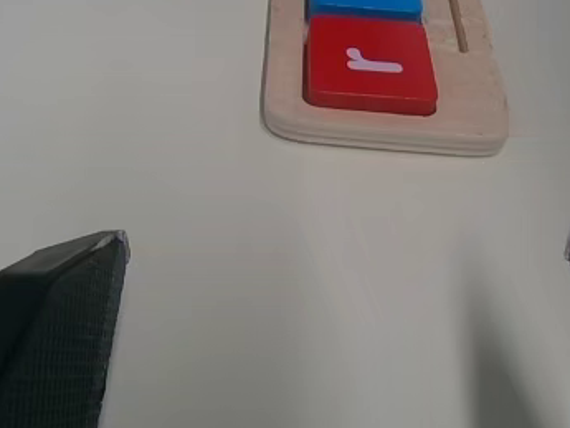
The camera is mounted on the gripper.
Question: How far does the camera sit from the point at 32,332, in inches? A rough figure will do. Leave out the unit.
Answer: 3

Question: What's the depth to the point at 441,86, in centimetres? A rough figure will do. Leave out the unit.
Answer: 19

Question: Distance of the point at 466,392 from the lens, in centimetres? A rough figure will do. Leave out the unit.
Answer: 14

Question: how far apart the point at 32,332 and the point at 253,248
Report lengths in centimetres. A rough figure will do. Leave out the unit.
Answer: 9

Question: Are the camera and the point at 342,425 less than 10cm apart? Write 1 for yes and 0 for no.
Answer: 0

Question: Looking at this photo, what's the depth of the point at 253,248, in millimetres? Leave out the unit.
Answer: 159

